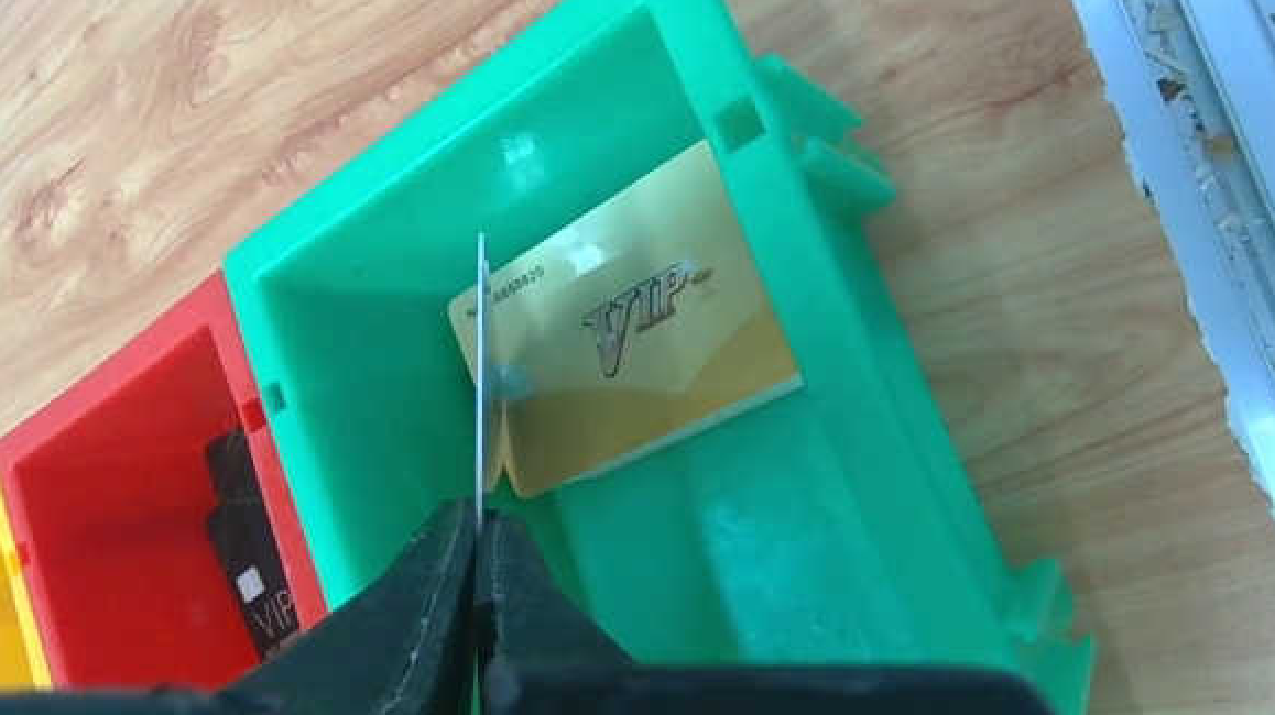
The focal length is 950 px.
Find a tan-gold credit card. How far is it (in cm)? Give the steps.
Pixel: (639, 350)
Edges: (571, 225), (664, 444)
Size in pixels = √((664 - 571)² + (444 - 225)²) = 238 px
True size ≈ 5.4 cm
Distance = focal length · true size / size in pixels = 950 · 5.4 / 238 = 21.6 cm
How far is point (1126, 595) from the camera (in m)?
0.182
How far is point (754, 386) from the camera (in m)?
0.197
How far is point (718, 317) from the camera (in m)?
0.200
